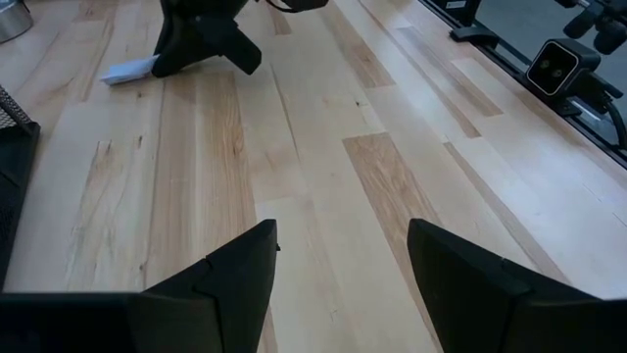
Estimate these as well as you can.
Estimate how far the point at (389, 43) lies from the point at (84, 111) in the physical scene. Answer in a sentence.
The direct distance between the point at (84, 111) and the point at (389, 43) works out to 37.2 cm.
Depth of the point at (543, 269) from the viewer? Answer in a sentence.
The distance from the camera to the point at (543, 269) is 21.5 cm.
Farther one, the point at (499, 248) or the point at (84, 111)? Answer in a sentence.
Of the point at (499, 248) and the point at (84, 111), the more distant from the viewpoint is the point at (84, 111).
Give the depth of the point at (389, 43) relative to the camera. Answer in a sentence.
Relative to the camera, the point at (389, 43) sits at a depth of 43.0 cm.
